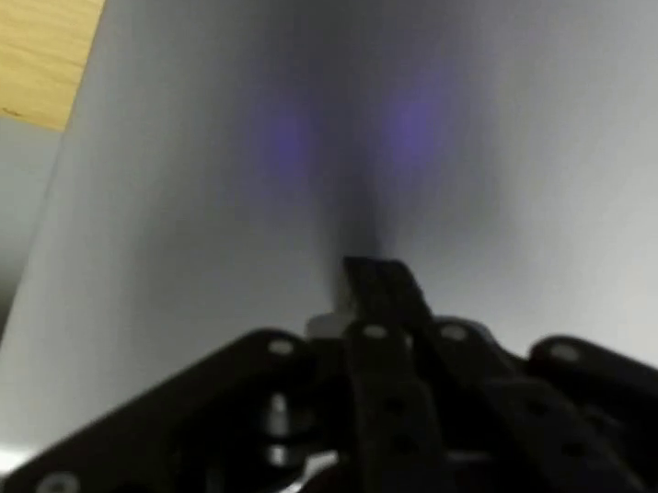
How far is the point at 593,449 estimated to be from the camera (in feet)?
0.309

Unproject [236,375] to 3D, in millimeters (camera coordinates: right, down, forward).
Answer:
(-16, 22, 115)

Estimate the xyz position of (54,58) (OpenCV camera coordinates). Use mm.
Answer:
(-363, -250, 856)

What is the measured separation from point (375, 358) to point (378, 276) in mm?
43

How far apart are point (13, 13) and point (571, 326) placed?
818 mm

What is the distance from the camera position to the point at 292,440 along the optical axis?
4.97 inches

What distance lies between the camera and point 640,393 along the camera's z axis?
11.4 centimetres

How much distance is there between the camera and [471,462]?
0.326ft

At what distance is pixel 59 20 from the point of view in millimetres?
805

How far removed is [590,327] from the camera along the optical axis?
0.191 metres

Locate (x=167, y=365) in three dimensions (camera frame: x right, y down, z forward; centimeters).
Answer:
(-3.9, 2.9, 15.9)

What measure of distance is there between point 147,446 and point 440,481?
4.1 centimetres

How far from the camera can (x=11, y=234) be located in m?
1.112

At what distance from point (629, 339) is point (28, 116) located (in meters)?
0.945

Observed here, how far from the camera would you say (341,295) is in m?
0.173

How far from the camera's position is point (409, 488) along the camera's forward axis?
0.272 ft

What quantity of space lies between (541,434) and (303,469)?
4.9 cm
